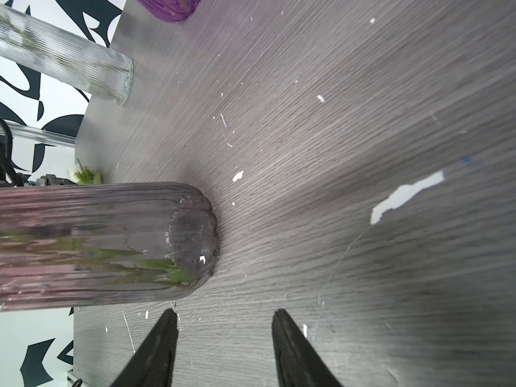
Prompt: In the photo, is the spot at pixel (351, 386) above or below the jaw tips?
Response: Below

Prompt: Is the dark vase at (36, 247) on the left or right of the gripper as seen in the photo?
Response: Left

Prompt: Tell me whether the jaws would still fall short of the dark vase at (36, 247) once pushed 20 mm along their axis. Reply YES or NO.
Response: YES

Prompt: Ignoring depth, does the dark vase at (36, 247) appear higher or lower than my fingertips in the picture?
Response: Higher

